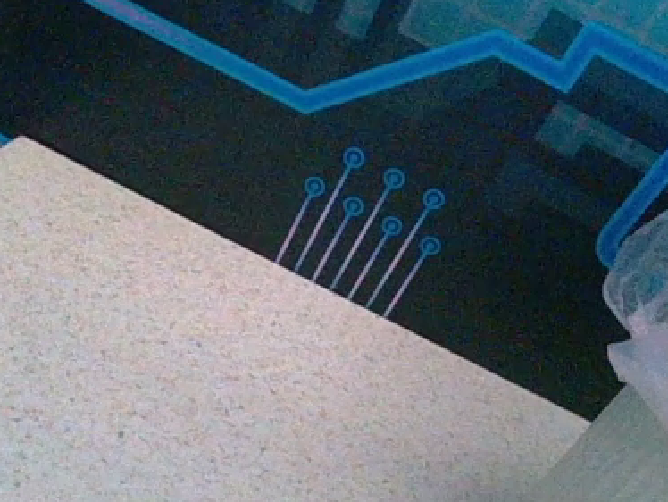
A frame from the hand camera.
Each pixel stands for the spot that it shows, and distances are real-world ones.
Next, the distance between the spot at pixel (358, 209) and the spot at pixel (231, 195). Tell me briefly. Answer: ~11.3 cm
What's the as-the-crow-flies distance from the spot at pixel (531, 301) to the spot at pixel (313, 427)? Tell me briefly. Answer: Somewhere around 23.2 cm.
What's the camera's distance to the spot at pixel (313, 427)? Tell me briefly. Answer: Somewhere near 49.5 cm.
